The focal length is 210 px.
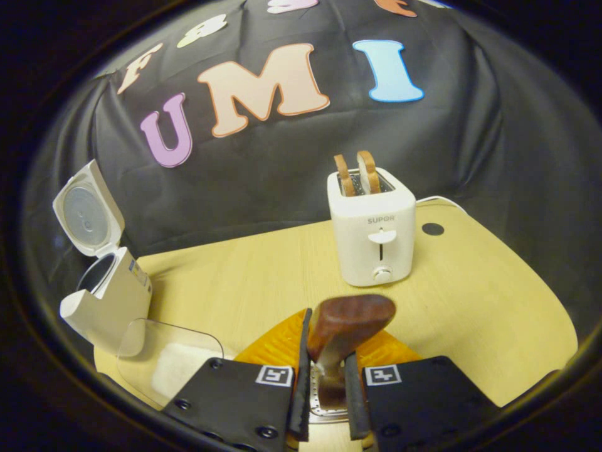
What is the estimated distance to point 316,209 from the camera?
673 mm

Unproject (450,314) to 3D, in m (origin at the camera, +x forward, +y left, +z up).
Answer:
(0.207, -0.214, -0.150)

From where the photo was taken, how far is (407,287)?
28.5cm

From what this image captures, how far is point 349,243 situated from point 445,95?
0.636 meters

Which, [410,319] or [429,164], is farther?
[429,164]

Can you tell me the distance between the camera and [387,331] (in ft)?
0.753

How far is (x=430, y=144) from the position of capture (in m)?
0.477

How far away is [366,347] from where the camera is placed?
0.085m

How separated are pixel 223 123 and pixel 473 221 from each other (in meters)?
0.793

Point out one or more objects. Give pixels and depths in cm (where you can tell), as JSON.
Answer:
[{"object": "chopstick holder", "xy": [322, 403]}, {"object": "dark wooden spoon", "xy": [353, 314]}, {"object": "white toaster", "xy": [373, 232], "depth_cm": 25.7}, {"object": "light wooden table", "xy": [478, 295], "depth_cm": 21.0}, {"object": "rice cooker", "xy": [105, 301]}]

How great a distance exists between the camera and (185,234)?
745 millimetres

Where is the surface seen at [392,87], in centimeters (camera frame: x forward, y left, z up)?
(42.1, -25.1, 48.0)

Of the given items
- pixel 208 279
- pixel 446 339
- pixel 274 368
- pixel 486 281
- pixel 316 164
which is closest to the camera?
pixel 274 368

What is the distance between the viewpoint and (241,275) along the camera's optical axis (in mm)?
432

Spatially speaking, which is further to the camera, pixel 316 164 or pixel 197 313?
pixel 316 164

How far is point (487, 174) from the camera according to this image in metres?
0.456

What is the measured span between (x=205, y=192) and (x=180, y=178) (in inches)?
4.85

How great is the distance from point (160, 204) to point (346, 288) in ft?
2.540
